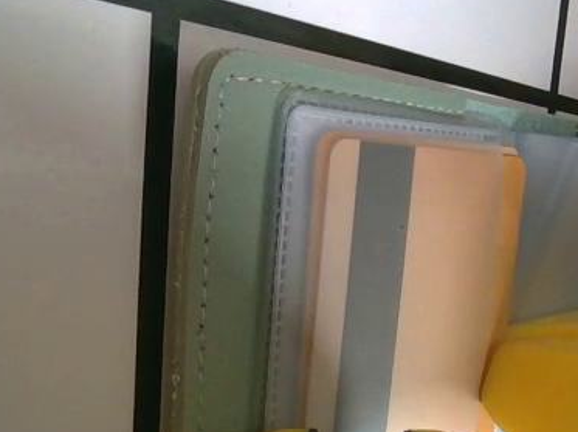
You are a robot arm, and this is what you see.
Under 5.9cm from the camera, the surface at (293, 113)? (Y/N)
N
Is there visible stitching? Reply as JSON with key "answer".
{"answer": "yes"}
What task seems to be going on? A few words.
handling a card in a holder
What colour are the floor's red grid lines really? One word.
Black
